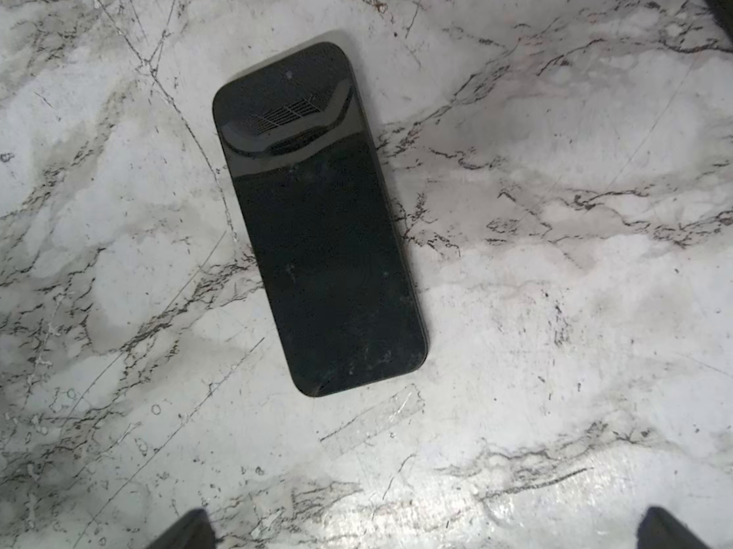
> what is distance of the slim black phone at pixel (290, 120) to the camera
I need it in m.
Somewhere near 0.20 m.
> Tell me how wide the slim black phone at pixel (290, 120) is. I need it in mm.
Best guess: 70 mm.
